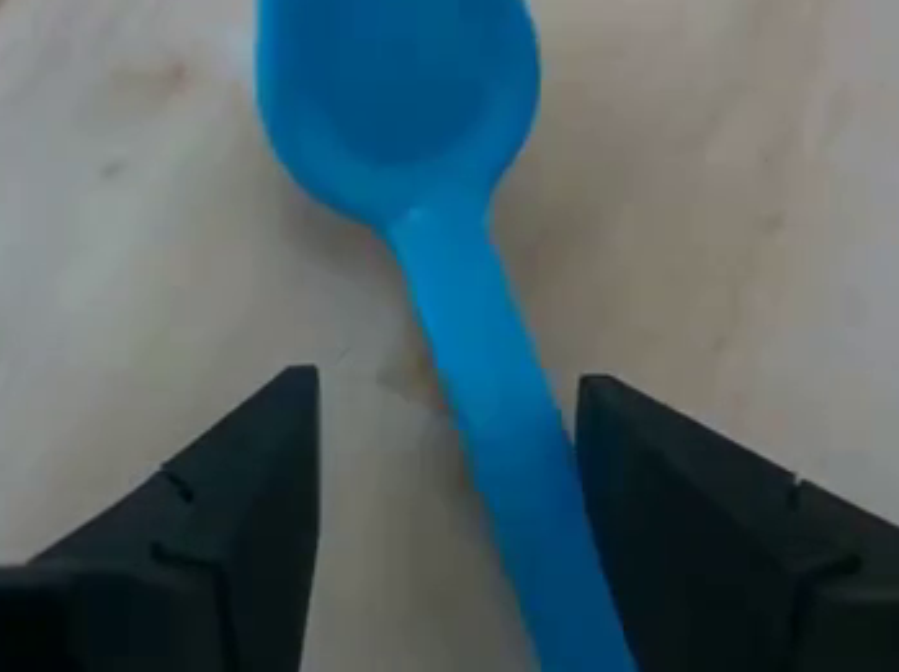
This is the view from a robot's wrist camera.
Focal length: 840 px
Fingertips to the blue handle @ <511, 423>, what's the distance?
1 centimetre
